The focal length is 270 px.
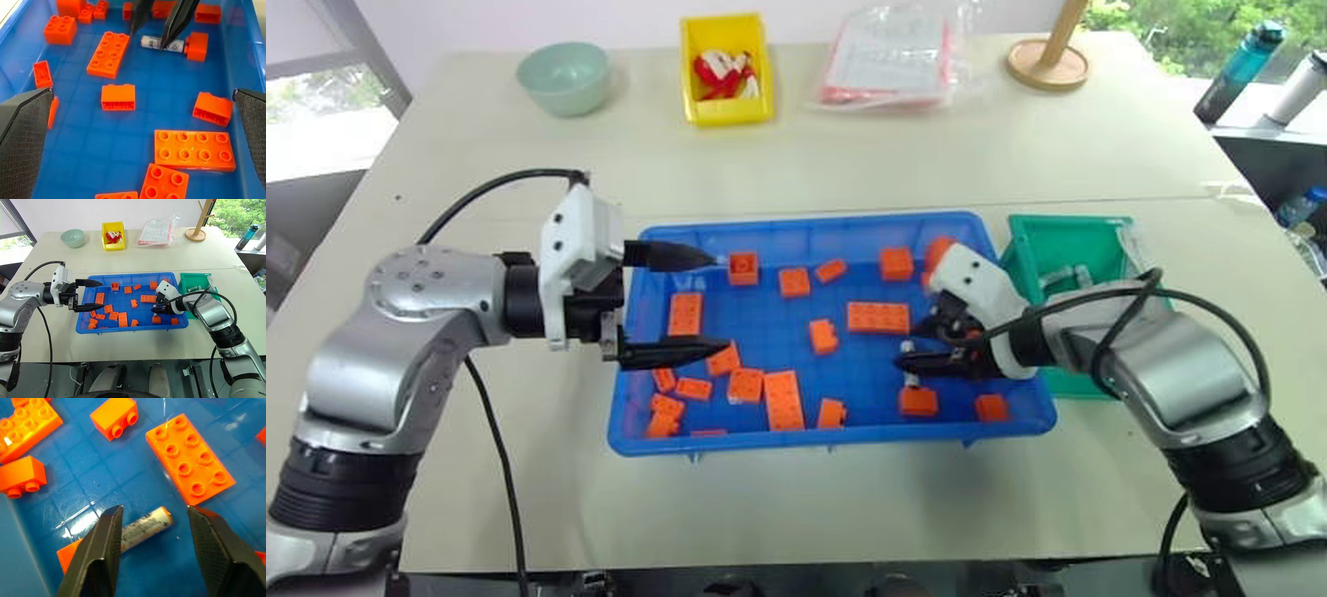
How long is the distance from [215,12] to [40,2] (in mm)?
206

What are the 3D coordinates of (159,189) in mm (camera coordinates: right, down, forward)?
(18, 64, 194)

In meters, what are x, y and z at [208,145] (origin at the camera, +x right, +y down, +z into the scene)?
(0.059, 0.036, 0.215)

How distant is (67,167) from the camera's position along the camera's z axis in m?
0.21

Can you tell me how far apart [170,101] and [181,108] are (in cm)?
1.2

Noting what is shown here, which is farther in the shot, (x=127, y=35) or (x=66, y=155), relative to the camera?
(x=127, y=35)

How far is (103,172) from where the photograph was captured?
21.2 centimetres

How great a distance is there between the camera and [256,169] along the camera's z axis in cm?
9.0

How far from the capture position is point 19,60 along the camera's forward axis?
0.835 feet

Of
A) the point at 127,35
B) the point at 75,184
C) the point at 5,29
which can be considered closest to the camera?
the point at 75,184

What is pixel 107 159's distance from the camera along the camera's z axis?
21.9 centimetres

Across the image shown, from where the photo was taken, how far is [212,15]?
1.030ft

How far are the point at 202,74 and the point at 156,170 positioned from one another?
0.387 ft

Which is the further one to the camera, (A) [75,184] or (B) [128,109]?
(B) [128,109]

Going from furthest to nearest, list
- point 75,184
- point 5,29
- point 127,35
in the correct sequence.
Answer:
1. point 127,35
2. point 5,29
3. point 75,184

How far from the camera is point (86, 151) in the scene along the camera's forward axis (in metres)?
0.22

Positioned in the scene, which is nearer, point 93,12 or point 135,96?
point 135,96

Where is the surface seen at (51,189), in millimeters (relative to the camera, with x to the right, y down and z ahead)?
(-63, 69, 204)

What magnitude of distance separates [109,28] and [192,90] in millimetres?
130

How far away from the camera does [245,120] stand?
100 mm

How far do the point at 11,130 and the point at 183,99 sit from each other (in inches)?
7.97

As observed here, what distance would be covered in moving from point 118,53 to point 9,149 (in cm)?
22.4

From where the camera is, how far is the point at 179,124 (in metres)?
0.24
